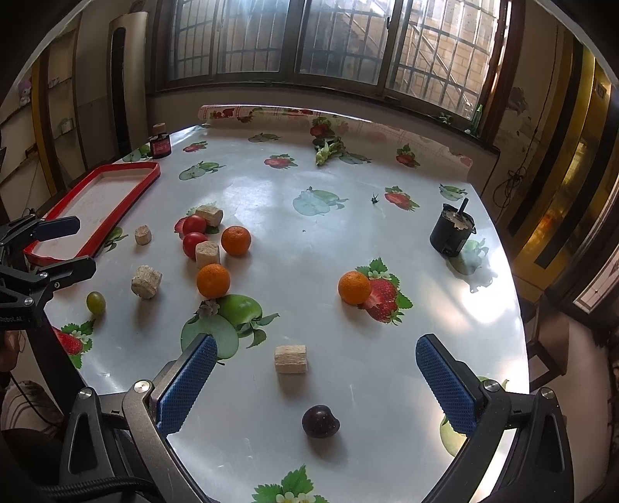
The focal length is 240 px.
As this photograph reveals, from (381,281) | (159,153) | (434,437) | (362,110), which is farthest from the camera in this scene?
(362,110)

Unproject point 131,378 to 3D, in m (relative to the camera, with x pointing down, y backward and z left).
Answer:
(0.105, -0.155, 0.173)

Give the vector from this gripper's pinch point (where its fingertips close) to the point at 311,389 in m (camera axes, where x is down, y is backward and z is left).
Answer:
(0.069, -0.056, 0.005)

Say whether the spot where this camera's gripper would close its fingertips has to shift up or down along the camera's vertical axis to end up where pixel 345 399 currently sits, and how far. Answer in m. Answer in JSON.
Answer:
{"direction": "down", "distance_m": 0.078}

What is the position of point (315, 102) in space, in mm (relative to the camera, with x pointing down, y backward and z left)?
(-987, -1187, 2)

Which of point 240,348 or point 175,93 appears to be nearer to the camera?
point 240,348

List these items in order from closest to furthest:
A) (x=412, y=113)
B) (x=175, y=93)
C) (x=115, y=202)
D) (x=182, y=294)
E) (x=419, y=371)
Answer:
(x=419, y=371) < (x=182, y=294) < (x=115, y=202) < (x=412, y=113) < (x=175, y=93)

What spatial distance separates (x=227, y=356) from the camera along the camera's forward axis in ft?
0.64

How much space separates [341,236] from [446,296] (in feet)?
0.54

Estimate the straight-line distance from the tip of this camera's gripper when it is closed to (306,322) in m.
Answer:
0.10

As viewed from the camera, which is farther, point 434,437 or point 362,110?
point 362,110

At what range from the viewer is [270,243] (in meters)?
0.30

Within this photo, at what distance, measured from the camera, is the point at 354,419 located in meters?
0.17

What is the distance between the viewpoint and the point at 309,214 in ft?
1.17

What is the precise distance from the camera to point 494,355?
0.21 meters

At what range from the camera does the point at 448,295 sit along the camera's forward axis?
28.0 centimetres

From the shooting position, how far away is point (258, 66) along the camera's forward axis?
125.6 cm

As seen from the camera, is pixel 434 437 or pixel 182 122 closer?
pixel 434 437

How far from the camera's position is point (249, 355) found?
0.20 m

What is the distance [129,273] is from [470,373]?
33.8cm

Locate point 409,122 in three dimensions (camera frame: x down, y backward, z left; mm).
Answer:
(-805, -1085, -526)

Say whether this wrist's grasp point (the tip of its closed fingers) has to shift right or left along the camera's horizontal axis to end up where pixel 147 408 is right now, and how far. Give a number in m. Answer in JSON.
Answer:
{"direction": "left", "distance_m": 0.056}

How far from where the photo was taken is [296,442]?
15.1 cm

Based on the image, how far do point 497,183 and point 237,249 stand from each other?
1519 millimetres

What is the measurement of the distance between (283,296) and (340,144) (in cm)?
46.7

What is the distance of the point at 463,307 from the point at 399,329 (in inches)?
4.25

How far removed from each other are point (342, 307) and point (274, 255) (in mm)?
105
